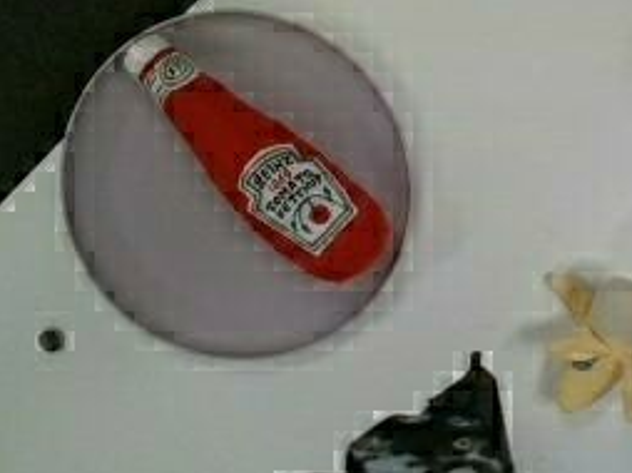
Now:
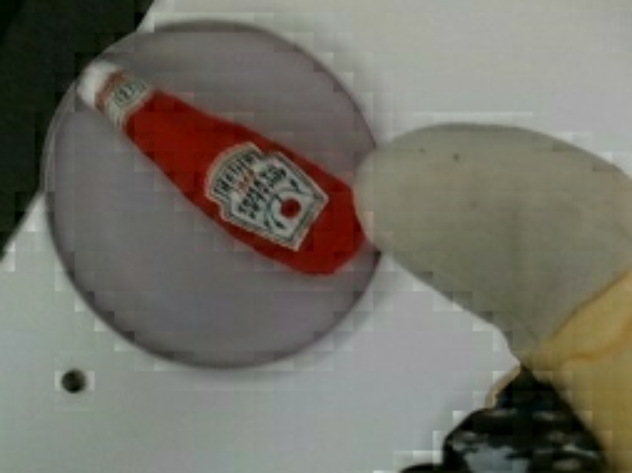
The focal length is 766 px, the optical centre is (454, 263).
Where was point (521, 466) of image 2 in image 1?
on the gripper
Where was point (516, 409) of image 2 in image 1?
on the gripper
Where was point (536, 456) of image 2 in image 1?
on the gripper
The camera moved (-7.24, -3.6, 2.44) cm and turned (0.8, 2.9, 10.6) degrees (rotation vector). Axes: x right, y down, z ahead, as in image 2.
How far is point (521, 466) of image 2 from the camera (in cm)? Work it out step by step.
Match in image 1: it moves with the camera, so can't triangulate
Depth ~ 11.4 cm
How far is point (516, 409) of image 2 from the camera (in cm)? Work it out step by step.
Match in image 1: it moves with the camera, so can't triangulate
Depth ~ 13.9 cm
